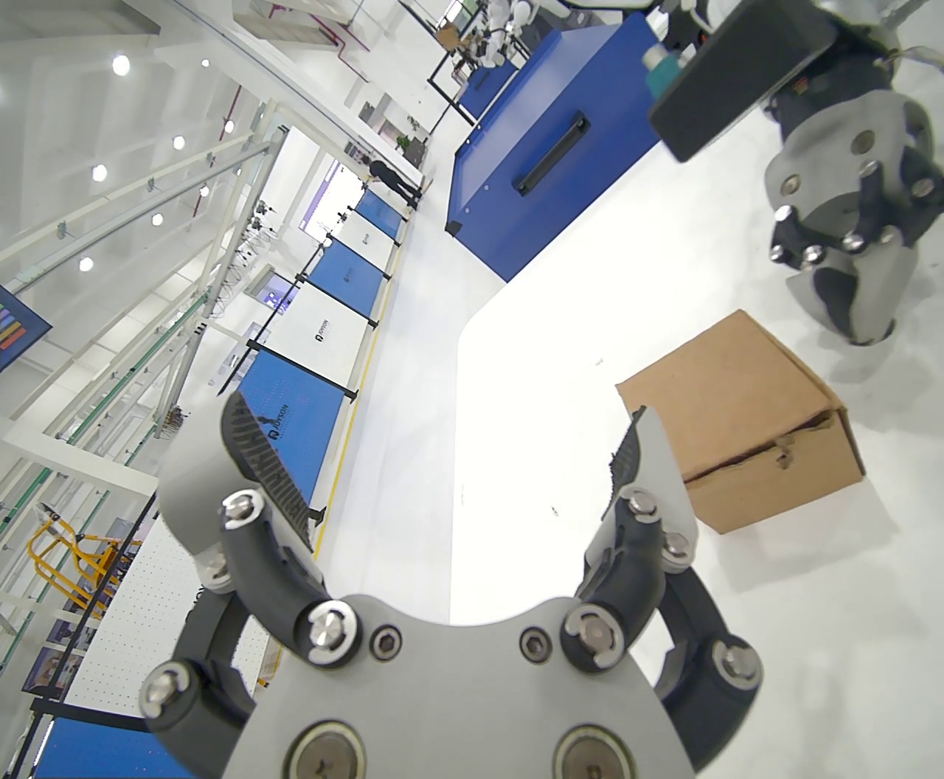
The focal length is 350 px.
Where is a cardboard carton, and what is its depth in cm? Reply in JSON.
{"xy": [762, 439], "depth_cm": 15.3}
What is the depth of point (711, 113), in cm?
14.0
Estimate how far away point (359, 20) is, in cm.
605.8
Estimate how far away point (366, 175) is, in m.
6.55
